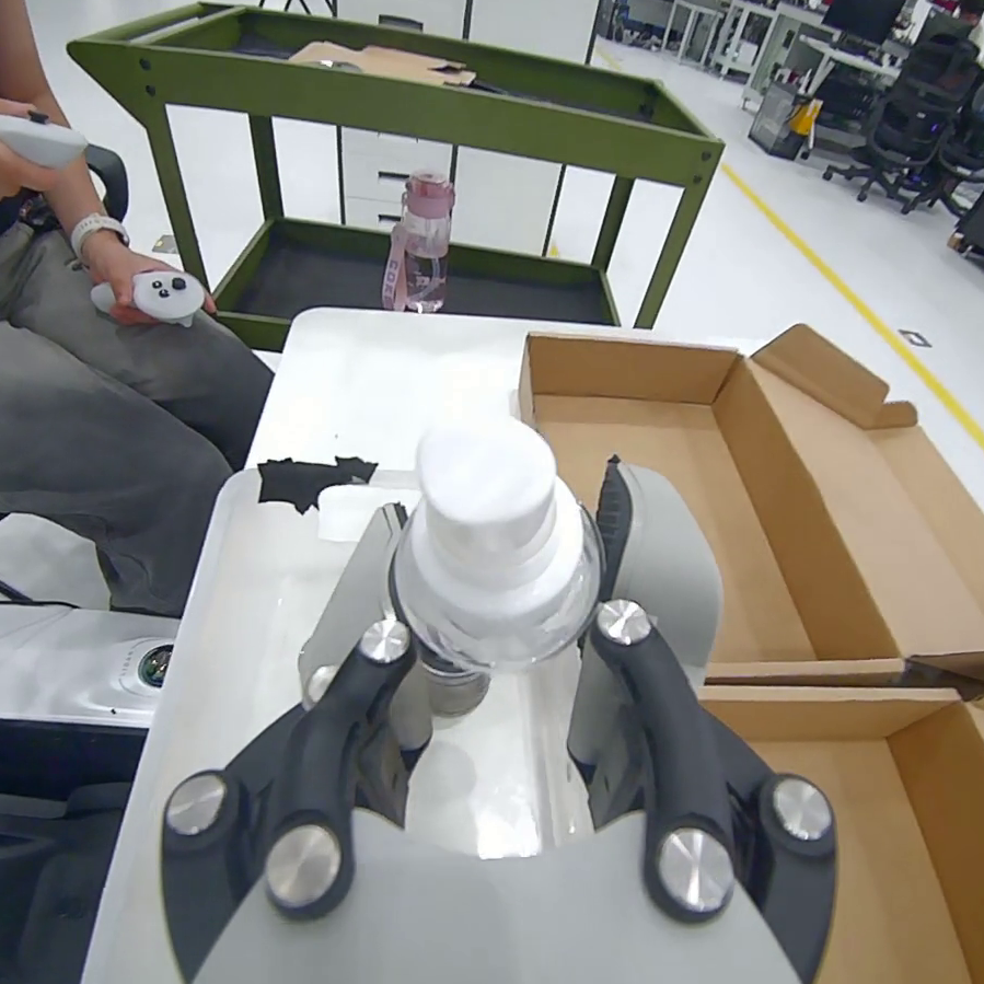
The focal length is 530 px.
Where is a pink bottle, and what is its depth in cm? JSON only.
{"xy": [416, 269], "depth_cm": 89.2}
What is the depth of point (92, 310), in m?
0.575
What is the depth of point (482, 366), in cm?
54.6
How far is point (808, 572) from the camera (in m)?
0.392
